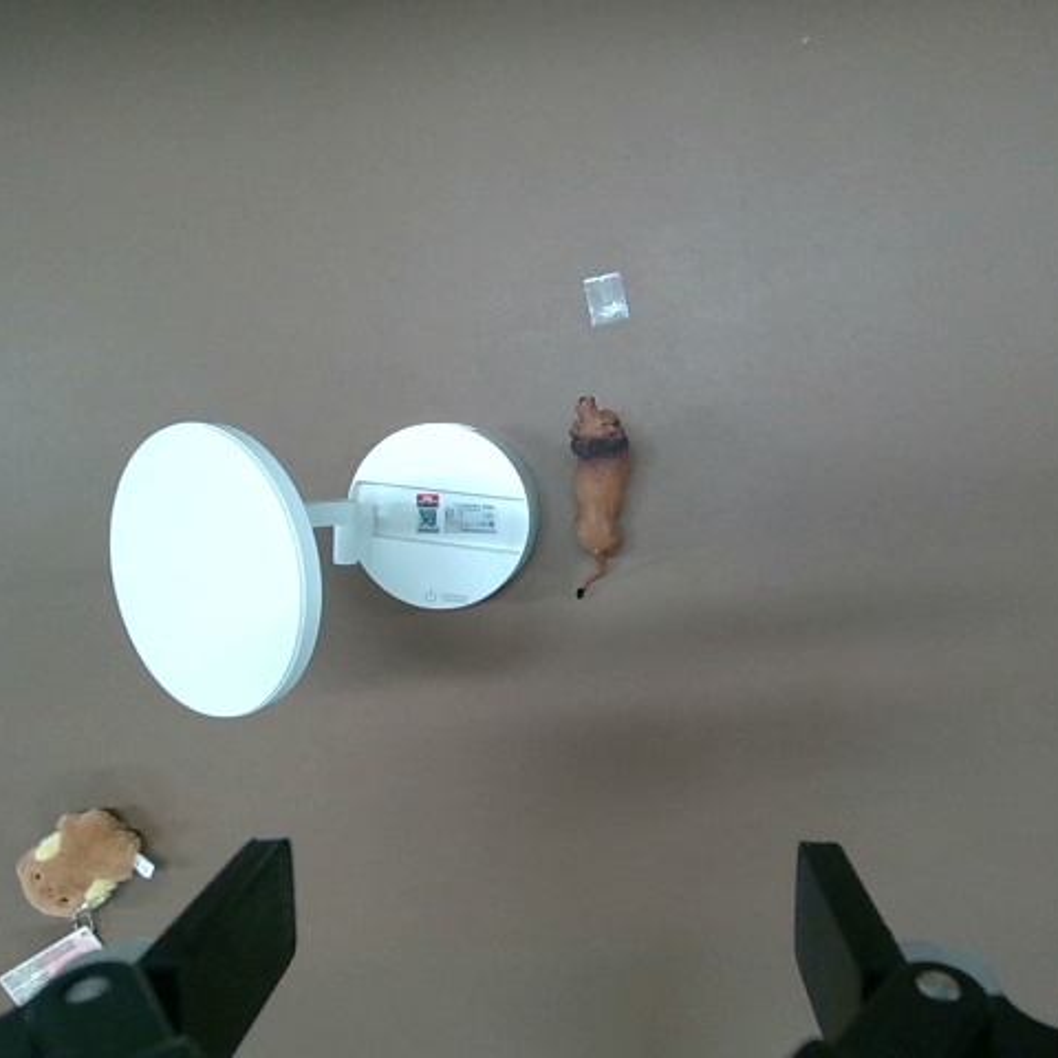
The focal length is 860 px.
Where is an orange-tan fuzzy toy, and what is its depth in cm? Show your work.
Location: (80, 860)
Edge pixels: (35, 908), (123, 821)
Apparent span = sqrt((123 - 35)**2 + (908 - 821)**2) = 124 px
True span ~ 8.3 cm
Depth = focal length * true span / apparent span = 860 * 8.3 / 124 = 57.6 cm
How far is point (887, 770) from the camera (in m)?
0.560
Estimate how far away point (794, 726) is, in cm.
56.2
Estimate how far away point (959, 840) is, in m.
0.560
